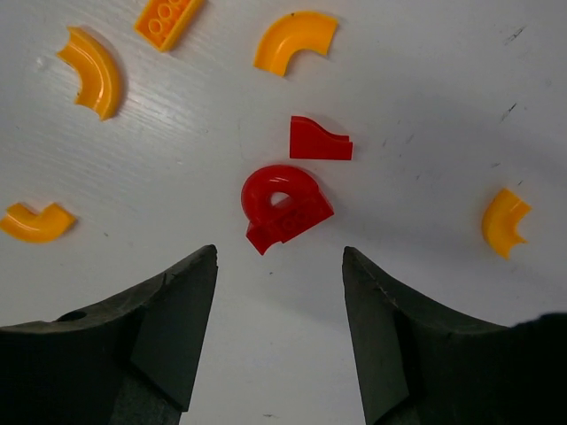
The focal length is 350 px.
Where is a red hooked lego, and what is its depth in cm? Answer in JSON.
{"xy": [275, 223], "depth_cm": 19.2}
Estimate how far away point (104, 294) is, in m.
0.234
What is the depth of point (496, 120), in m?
0.180
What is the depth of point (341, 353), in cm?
25.2
